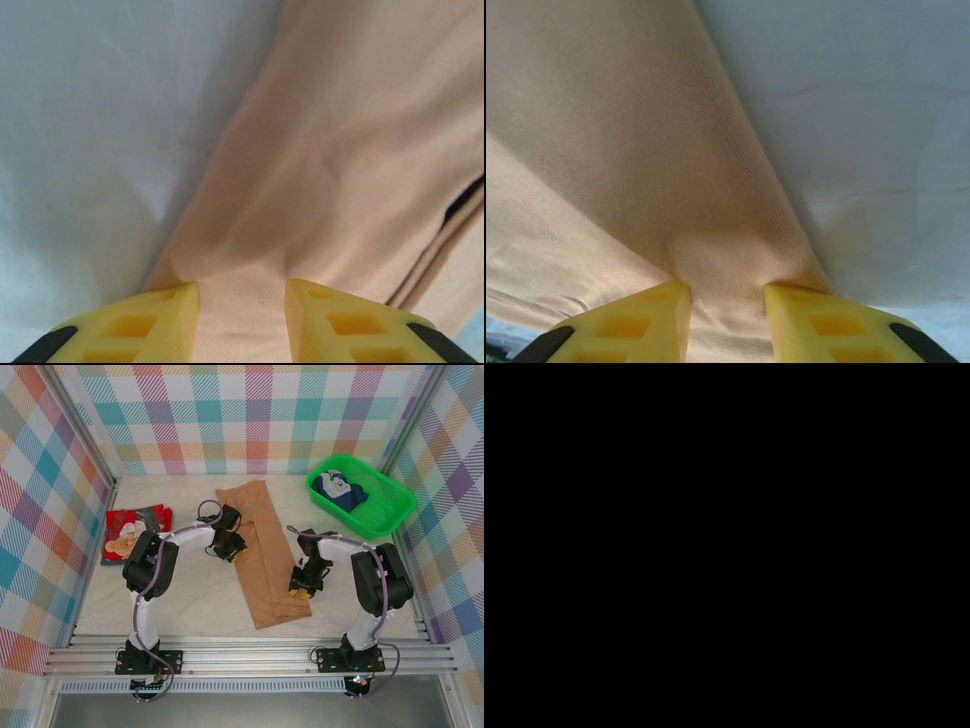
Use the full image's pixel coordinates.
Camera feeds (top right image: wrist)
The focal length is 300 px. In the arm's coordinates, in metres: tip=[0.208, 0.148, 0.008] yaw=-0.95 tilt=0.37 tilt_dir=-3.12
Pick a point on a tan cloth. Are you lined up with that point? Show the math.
Tan cloth: pixel (599, 113)
Spot straight below the gripper: (729, 294)
Offset right in the picture ≈ -0.031 m
Offset up in the picture ≈ 0.057 m
Picture right, in the arm's axes = (cos(yaw), sin(yaw)) = (cos(-0.95), sin(-0.95)) = (0.582, -0.813)
Picture up, in the arm's axes = (-sin(yaw), cos(yaw)) = (0.813, 0.582)
Move = offset right × picture right + offset up × picture up = -0.031 × (0.582, -0.813) + 0.057 × (0.813, 0.582) = (0.028, 0.058) m
New position = tip + move = (0.208, 0.148) + (0.028, 0.058) = (0.236, 0.206) m
Length of the move = √(0.028² + 0.058²) = 0.064 m
Lined up (within 0.02 m)? 0.064 ≥ 0.02, so no
